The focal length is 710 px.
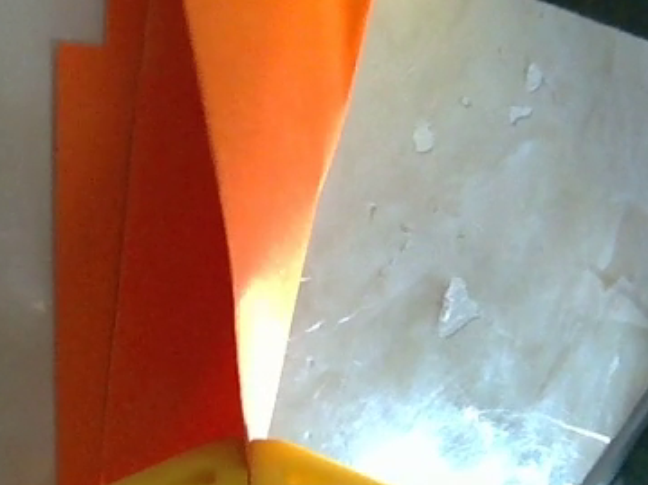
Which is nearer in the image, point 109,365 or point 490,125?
point 109,365

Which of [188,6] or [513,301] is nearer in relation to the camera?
[188,6]

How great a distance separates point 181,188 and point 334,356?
51 mm

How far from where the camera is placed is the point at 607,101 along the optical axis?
21.0 centimetres

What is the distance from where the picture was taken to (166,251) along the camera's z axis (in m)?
0.092

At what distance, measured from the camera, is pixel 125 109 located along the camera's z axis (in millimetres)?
84

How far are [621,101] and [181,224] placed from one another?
16.9 centimetres

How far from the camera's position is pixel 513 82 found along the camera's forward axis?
163 millimetres

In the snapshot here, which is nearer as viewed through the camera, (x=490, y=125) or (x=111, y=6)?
(x=111, y=6)

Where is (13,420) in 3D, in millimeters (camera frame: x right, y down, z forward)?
(-37, 21, 81)

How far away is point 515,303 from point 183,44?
0.408ft

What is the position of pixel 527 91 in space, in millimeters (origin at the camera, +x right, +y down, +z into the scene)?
(47, -35, 170)

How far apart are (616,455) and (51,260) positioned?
0.849 ft

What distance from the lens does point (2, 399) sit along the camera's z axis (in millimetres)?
79

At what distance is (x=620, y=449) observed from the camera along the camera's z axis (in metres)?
0.286

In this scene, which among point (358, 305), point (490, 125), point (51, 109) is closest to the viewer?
point (51, 109)

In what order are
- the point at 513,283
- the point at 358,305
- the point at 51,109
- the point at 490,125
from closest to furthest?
the point at 51,109
the point at 358,305
the point at 490,125
the point at 513,283

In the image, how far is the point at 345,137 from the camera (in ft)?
0.394

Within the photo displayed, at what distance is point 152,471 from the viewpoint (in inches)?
3.14

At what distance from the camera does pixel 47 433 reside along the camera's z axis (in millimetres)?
85

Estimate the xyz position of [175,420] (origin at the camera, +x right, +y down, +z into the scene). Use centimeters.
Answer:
(-2.1, 2.5, 9.8)

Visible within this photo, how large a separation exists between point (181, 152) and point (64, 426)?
0.123 feet

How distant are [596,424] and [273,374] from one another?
176 millimetres
